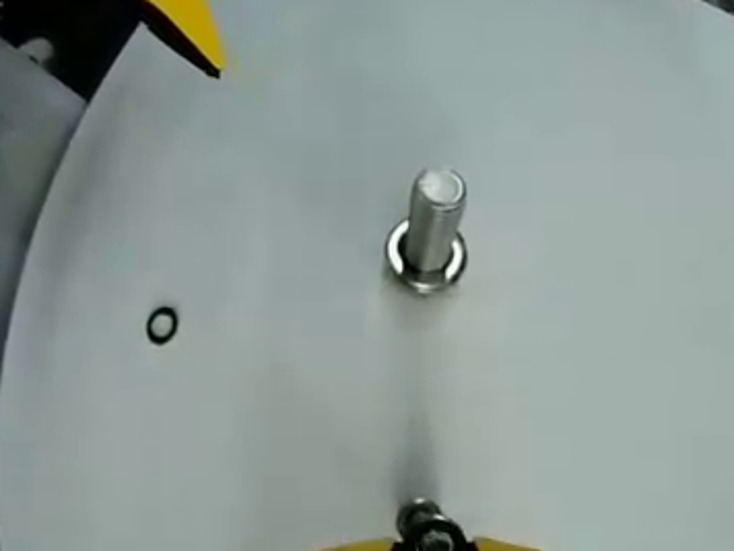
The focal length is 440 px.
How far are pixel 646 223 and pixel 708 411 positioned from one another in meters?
0.111

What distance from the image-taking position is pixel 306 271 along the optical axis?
206 mm

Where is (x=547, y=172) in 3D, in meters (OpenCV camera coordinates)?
(0.098, -0.061, 0.226)

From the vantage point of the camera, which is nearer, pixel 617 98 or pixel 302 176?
pixel 302 176

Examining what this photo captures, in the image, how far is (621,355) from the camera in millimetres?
183

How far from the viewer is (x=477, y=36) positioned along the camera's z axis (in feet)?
0.914

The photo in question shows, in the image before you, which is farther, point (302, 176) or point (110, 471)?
point (302, 176)

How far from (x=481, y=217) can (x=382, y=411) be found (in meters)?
0.107

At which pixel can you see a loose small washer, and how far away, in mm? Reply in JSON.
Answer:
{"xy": [161, 325], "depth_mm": 199}

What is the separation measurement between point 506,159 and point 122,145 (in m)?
0.240

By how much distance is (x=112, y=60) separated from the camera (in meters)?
0.299

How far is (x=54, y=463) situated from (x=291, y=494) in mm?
136

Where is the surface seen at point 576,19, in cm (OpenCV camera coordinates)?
(16.5, -22.8, 29.7)

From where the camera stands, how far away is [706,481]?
0.505 ft

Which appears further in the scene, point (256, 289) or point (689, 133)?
point (689, 133)

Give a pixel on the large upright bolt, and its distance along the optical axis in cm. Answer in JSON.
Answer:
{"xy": [429, 230], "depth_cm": 15.6}

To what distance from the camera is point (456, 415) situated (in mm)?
176

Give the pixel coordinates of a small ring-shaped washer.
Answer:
(431, 535)

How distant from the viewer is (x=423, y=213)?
0.151m

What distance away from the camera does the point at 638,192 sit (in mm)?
222
